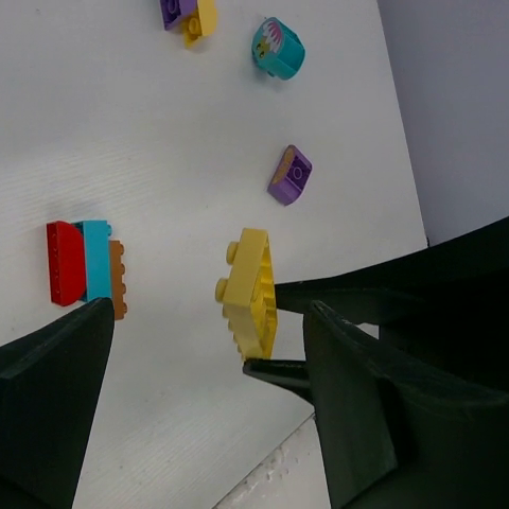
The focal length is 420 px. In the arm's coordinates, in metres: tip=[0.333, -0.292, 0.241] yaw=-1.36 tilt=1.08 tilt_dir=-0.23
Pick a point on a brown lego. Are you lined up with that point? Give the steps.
Brown lego: at (115, 246)
Going straight down, the gripper lands at: (205, 308)
Gap right in the picture: about 0.047 m (measured parallel to the ground, though from here the point appears left of the landing spot)
Gap up in the picture: about 0.035 m
Picture right, in the arm's axes = (cos(yaw), sin(yaw)) = (cos(-1.36), sin(-1.36)) = (0.209, -0.978)
Picture up, in the arm's axes = (-sin(yaw), cos(yaw)) = (0.978, 0.209)
Move = gap right * picture right + gap up * picture up = 0.047 * (0.209, -0.978) + 0.035 * (0.978, 0.209) = (0.044, -0.039) m
Target = tip + move = (0.333, -0.292) + (0.044, -0.039) = (0.377, -0.331) m
Distance to move = sqrt(0.044^2 + (-0.039)^2) = 0.059 m
Lined up (within 0.02 m)? 0.059 >= 0.02, so no
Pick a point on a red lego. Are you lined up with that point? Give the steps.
Red lego: at (66, 239)
Going straight down, the gripper lands at: (205, 308)
Gap right in the picture: about 0.009 m (measured parallel to the ground, though from here the point appears left of the landing spot)
Gap up in the picture: about 0.038 m
Picture right, in the arm's axes = (cos(yaw), sin(yaw)) = (cos(-1.36), sin(-1.36)) = (0.209, -0.978)
Picture up, in the arm's axes = (-sin(yaw), cos(yaw)) = (0.978, 0.209)
Move = gap right * picture right + gap up * picture up = 0.009 * (0.209, -0.978) + 0.038 * (0.978, 0.209) = (0.039, -0.001) m
Target = tip + move = (0.333, -0.292) + (0.039, -0.001) = (0.372, -0.293) m
Distance to move = sqrt(0.039^2 + (-0.001)^2) = 0.039 m
Lined up (within 0.02 m)? 0.039 >= 0.02, so no
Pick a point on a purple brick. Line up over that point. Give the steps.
Purple brick: at (294, 169)
Going straight down, the gripper lands at: (205, 308)
Gap right in the picture: about 0.254 m
Gap up in the picture: about 0.129 m
Picture right, in the arm's axes = (cos(yaw), sin(yaw)) = (cos(-1.36), sin(-1.36)) = (0.209, -0.978)
Picture up, in the arm's axes = (-sin(yaw), cos(yaw)) = (0.978, 0.209)
Move = gap right * picture right + gap up * picture up = 0.254 * (0.209, -0.978) + 0.129 * (0.978, 0.209) = (0.179, -0.221) m
Target = tip + move = (0.333, -0.292) + (0.179, -0.221) = (0.512, -0.513) m
Distance to move = sqrt(0.179^2 + (-0.221)^2) = 0.284 m
Lined up to begin with (within 0.02 m)? 0.284 >= 0.02, so no
